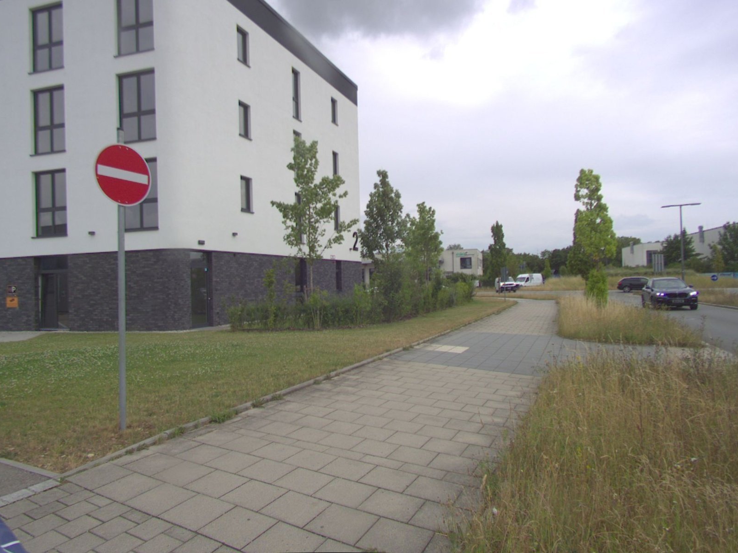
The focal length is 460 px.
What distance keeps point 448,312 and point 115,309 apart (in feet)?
48.9

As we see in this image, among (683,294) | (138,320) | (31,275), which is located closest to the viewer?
(138,320)

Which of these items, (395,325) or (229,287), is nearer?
(395,325)

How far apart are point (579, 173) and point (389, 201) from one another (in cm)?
811

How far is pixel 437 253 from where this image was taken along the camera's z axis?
1140 inches

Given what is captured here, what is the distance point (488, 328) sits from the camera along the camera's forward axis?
15.1 meters

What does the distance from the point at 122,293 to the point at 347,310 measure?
8.59 metres

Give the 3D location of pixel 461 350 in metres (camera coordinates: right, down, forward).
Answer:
(1.97, 1.54, 10.00)

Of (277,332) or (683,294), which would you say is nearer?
(277,332)

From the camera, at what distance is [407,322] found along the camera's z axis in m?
16.6

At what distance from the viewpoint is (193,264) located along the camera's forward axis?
1686 centimetres

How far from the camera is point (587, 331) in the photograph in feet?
40.3

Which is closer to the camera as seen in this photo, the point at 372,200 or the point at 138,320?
the point at 138,320

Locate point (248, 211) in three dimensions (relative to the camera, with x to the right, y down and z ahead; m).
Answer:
(-5.31, -2.80, 19.94)

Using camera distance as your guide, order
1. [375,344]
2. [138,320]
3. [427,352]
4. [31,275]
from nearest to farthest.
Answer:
[427,352]
[375,344]
[138,320]
[31,275]

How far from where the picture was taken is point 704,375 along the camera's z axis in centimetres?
686

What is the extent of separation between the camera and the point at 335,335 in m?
12.5

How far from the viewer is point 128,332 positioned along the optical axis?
16197mm

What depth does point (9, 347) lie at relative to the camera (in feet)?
40.8

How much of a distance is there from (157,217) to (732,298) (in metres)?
29.0

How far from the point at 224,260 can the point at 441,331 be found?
9.47 meters

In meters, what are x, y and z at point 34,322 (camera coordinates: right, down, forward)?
(-13.13, 1.75, 17.24)

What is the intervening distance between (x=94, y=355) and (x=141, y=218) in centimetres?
808
